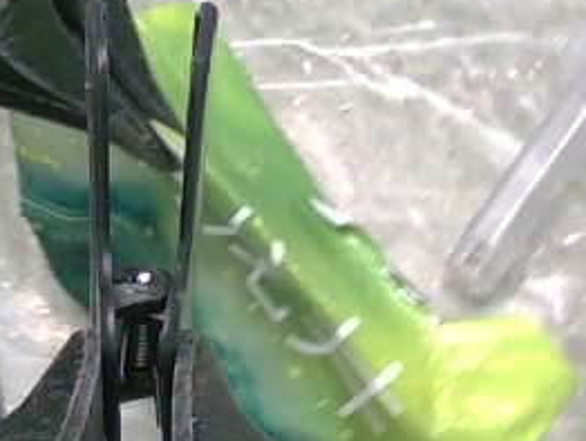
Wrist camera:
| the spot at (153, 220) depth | 33.2 centimetres. |
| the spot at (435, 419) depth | 26.1 centimetres. |
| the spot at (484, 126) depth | 50.2 centimetres. |
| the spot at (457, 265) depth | 46.3 centimetres. |
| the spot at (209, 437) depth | 9.8 centimetres. |
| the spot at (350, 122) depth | 50.5 centimetres. |
